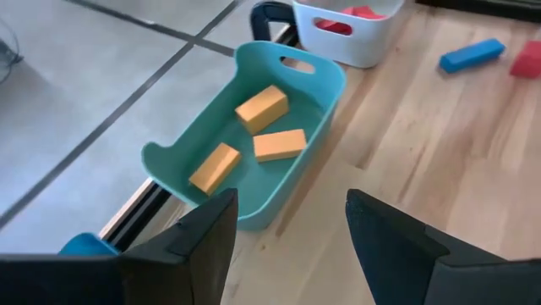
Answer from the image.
1. In a list sorted by increasing x-coordinate, would an object exactly at the image centre come after or before the white bin at 356,49?
before
2. Relative to the red block at 527,64, does the gripper go away from or toward it when sliding slightly left in the camera's view?
away from
3. In the camera's view, would moving the gripper a little to the right bring it sideways nearer to the red block at 527,64?
yes
